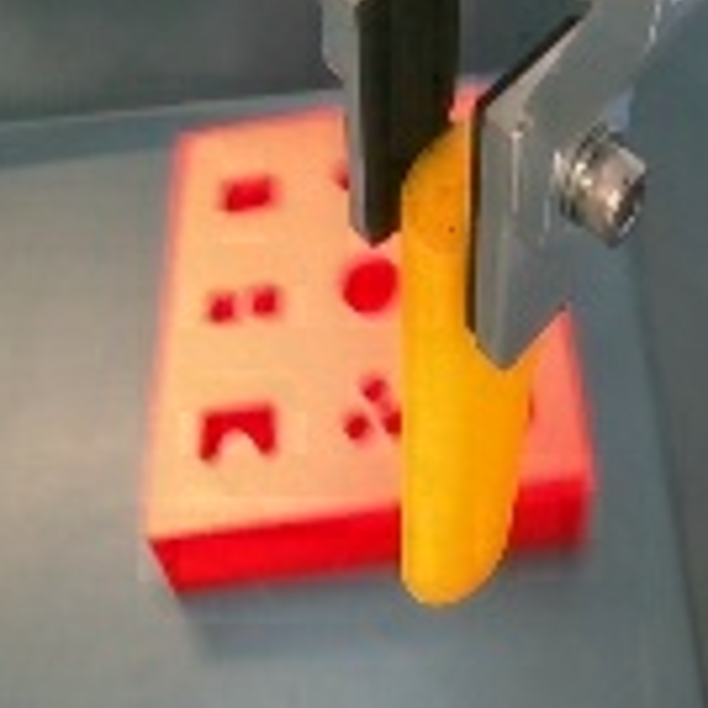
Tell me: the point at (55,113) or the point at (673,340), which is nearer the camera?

The point at (673,340)

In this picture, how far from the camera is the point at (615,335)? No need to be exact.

50 cm

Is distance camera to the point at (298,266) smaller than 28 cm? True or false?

False

